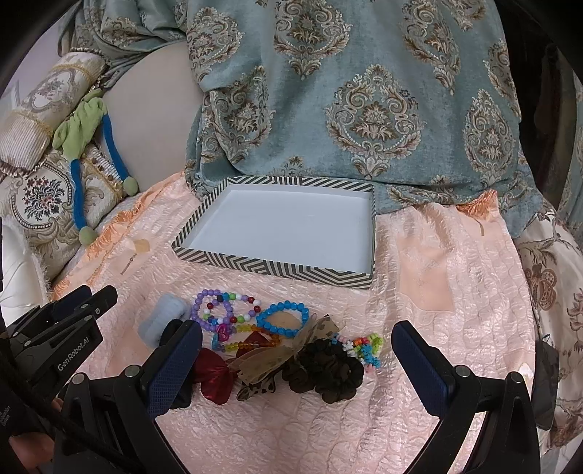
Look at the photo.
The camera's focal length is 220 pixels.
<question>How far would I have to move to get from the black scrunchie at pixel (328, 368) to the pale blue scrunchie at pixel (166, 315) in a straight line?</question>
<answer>8.3 inches</answer>
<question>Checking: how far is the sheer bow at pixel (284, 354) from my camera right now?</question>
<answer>8.1 inches</answer>
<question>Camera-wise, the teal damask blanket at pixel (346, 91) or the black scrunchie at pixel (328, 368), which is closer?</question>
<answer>the black scrunchie</answer>
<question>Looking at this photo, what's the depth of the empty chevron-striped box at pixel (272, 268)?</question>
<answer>12.3 inches</answer>
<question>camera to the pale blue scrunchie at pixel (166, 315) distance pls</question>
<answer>10.0 inches</answer>
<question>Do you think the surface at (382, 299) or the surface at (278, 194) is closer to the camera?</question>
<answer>the surface at (382, 299)</answer>
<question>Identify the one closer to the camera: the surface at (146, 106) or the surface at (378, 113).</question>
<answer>the surface at (378, 113)</answer>
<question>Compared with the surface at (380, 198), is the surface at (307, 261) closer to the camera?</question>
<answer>yes</answer>
